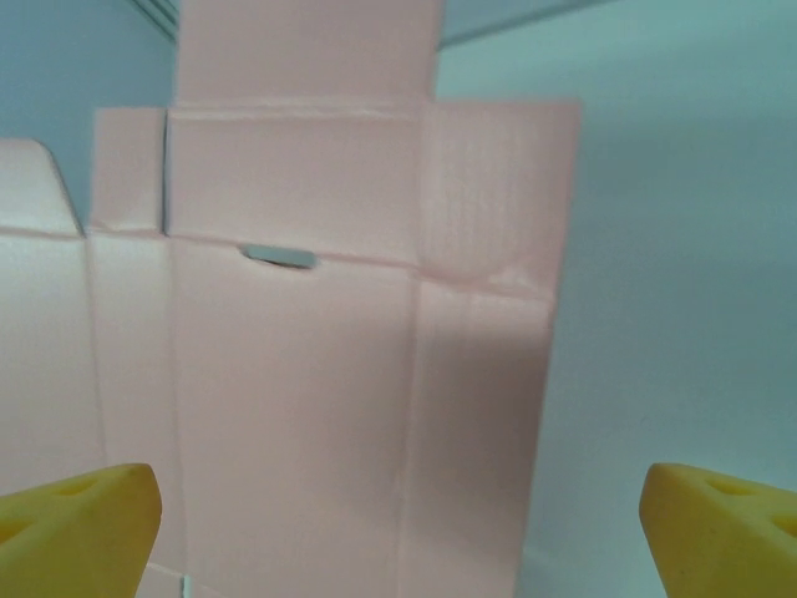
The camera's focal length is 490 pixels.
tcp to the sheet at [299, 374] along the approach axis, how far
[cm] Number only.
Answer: 6.5
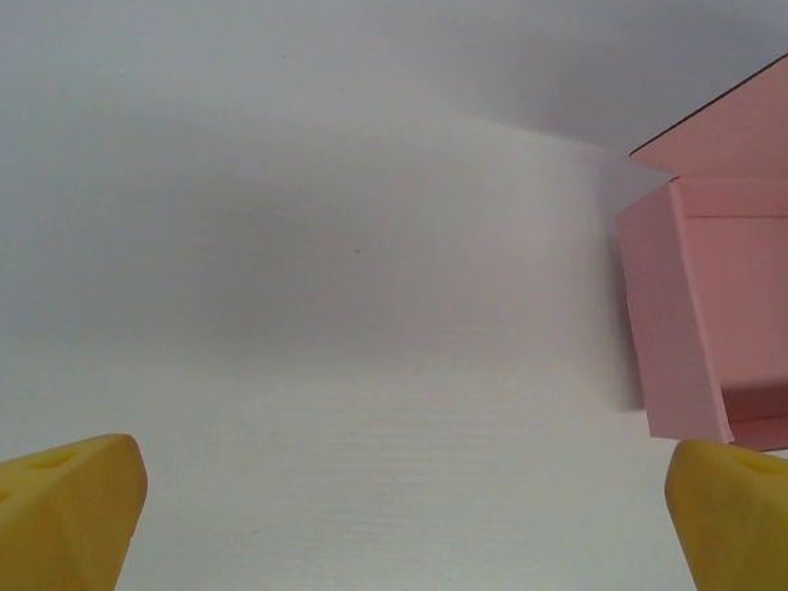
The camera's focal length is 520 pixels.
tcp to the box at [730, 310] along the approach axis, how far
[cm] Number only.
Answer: 15.5
